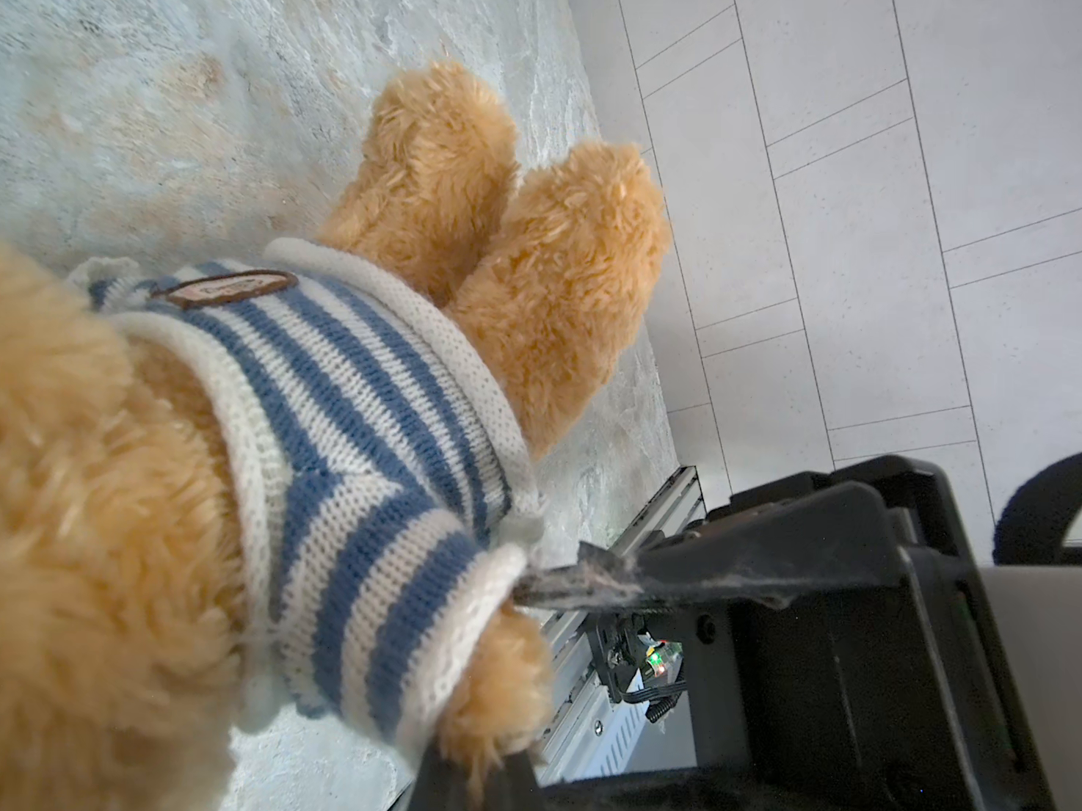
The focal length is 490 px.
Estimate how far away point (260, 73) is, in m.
0.237
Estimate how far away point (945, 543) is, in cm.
11.2
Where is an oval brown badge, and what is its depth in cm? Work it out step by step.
Location: (233, 288)
Edge pixels: (164, 299), (296, 278)
Size in the image = √((296 − 164)² + (299 − 278)²) = 134 px
Real size ≈ 3.2 cm
Depth = focal length × real size ÷ size in the image = 490 × 3.2 ÷ 134 = 11.7 cm
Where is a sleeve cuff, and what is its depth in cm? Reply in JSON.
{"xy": [484, 611], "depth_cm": 8.2}
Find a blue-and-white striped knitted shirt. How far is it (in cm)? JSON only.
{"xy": [343, 400], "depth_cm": 10.9}
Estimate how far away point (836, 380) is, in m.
0.613
